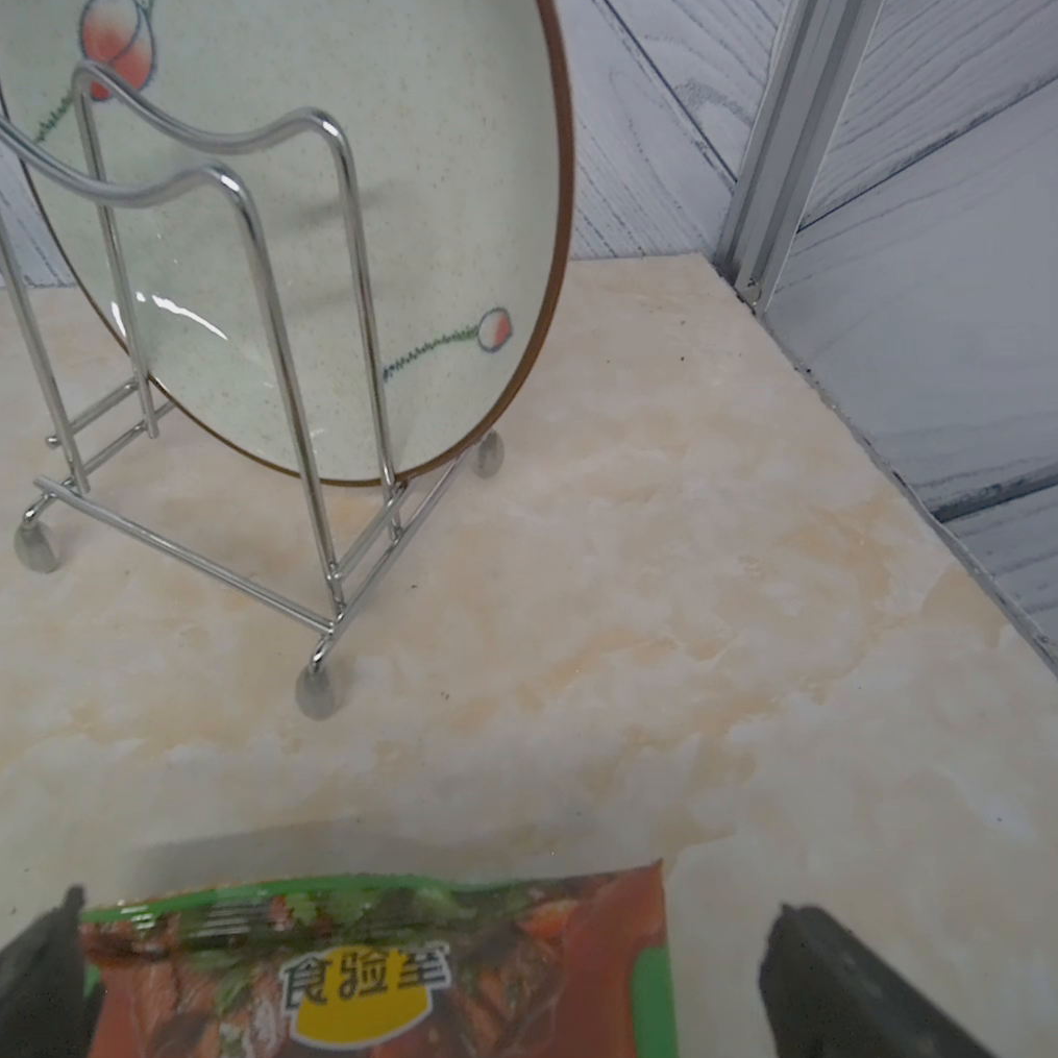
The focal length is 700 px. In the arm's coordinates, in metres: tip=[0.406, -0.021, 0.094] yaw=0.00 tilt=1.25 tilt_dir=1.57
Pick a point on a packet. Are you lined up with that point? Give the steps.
Packet: pixel (379, 1003)
Where the gripper would land if it went straight down: (432, 1004)
Error right in the image ≈ -0.010 m
Error up in the image ≈ 0.001 m
Image right, in the arm's axes = (cos(yaw), sin(yaw)) = (cos(0.00), sin(0.00)) = (1.000, 0.000)
Image up, in the arm's axes = (-sin(yaw), cos(yaw)) = (0.000, 1.000)
Move = error right · image right + error up · image up = -0.010 · (1.000, 0.000) + 0.001 · (0.000, 1.000) = (-0.010, 0.001) m
Target = tip + move = (0.406, -0.021) + (-0.010, 0.001) = (0.396, -0.020) m
Distance to move = √((-0.010)² + 0.001²) = 0.010 m
Lined up (within 0.02 m)? 0.010 < 0.02, so yes
